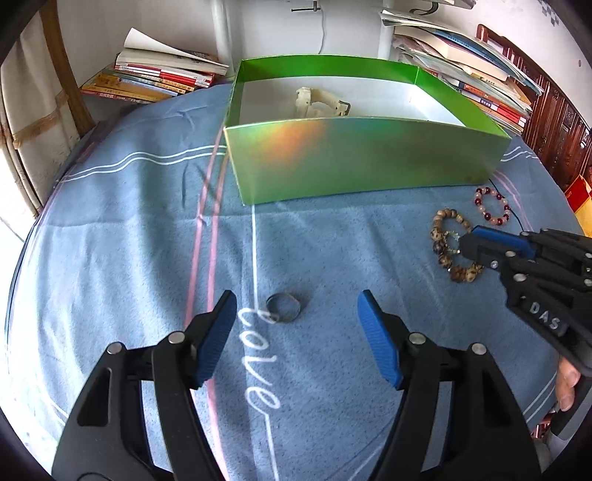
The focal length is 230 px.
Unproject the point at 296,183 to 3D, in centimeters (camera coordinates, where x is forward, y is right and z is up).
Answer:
(16.9, 0.1, 3.9)

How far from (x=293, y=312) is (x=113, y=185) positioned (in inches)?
10.39

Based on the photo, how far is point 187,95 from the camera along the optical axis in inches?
12.62

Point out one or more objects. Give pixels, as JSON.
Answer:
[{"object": "ring", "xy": [283, 307]}]

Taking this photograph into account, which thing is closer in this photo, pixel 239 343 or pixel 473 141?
pixel 239 343

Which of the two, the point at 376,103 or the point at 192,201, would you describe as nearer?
the point at 192,201

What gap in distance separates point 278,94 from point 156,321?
0.310 metres

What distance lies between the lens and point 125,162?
0.229 meters

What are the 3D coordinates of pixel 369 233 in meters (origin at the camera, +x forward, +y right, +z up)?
(0.166, 0.055, 0.001)

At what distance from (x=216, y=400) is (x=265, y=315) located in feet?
0.212

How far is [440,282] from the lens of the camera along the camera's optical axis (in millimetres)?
142

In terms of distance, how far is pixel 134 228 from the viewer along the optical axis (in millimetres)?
169

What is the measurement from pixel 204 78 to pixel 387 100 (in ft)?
1.073

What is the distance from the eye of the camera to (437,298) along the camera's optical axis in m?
0.136

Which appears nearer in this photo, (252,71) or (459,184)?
(459,184)

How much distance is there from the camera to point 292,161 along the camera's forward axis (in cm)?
15.0

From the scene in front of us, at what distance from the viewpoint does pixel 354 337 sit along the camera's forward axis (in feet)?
0.413

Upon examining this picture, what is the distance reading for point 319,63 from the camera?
0.246 meters
